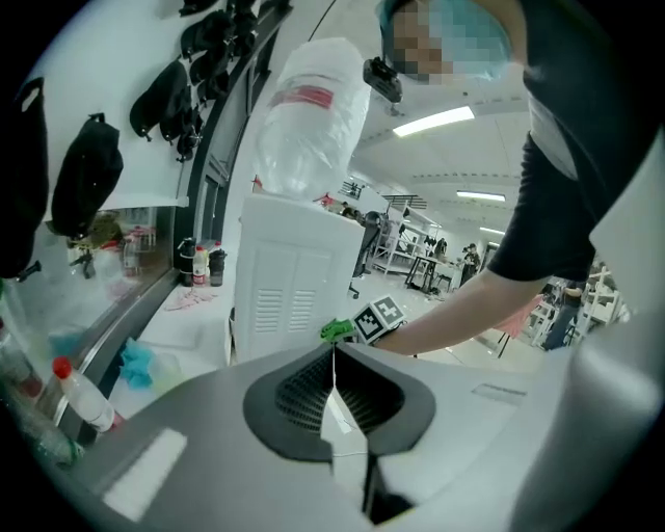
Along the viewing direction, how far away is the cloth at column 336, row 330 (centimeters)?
41 centimeters
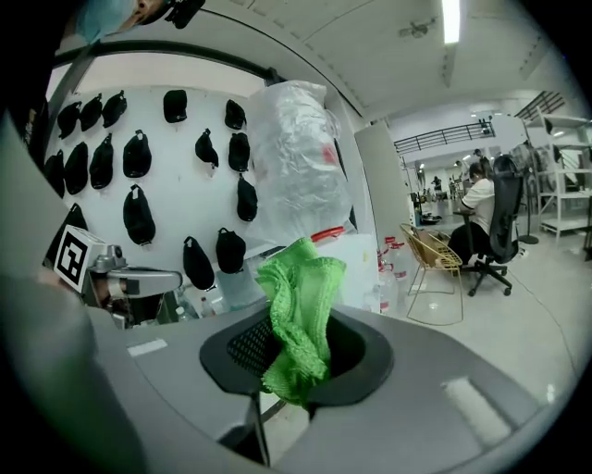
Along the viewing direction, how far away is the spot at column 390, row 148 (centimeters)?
128 centimeters
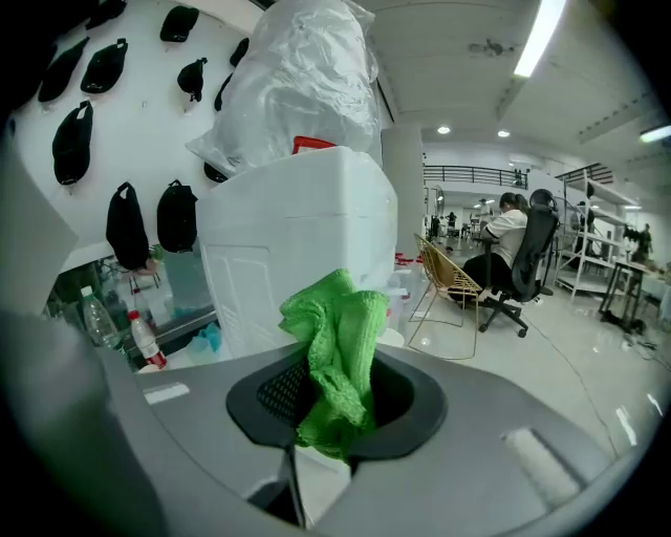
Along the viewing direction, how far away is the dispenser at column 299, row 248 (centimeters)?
12 centimeters
